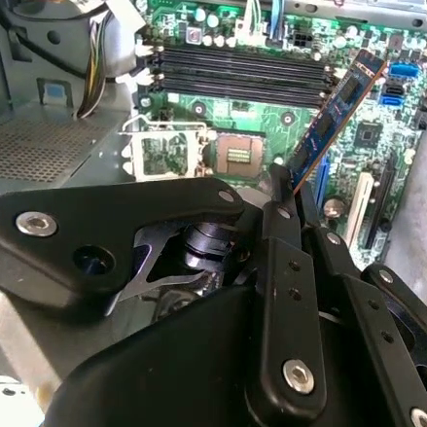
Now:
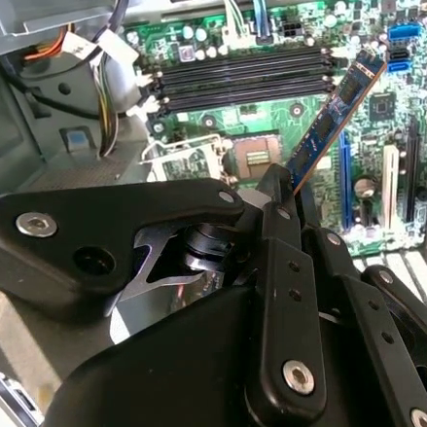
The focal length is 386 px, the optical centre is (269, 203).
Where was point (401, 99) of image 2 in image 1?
[386, 132]
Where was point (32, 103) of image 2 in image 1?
[14, 43]
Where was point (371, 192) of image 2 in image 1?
[337, 213]
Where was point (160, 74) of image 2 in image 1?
[161, 48]
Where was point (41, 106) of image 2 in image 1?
[23, 49]
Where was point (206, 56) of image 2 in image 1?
[213, 44]
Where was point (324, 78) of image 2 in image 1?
[321, 94]
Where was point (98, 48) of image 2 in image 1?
[104, 5]
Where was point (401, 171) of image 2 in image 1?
[371, 200]
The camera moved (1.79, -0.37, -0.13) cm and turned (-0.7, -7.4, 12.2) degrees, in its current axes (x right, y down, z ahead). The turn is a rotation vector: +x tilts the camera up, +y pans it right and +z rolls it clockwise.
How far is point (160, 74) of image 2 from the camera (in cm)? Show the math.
In image 1: (161, 48)
Lens distortion: small
Without the rotation = (161, 48) rotated by (0.7, 7.4, -12.2) degrees = (183, 68)
Parallax in x = 183 − 160 = 23 px
Pixels from centre = 183 − 269 = -86 px
Depth = (focal length × move right − pixels from centre × move ahead) / parallax = (386 × 1.79 − (-86) × (-0.13)) / 23 = (690.94 − 11.18) / 23 = 679.76 / 23 = 29.6 cm
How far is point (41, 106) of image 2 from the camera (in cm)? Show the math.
In image 1: (23, 49)
Lens distortion: small
Without the rotation = (23, 49) rotated by (0.7, 7.4, -12.2) degrees = (62, 102)
Parallax in x = 62 − 41 = 21 px
Pixels from centre = 62 − 269 = -207 px
Depth = (focal length × move right − pixels from centre × move ahead) / parallax = (386 × 1.79 − (-207) × (-0.13)) / 21 = (690.94 − 26.91) / 21 = 664.03 / 21 = 31.6 cm
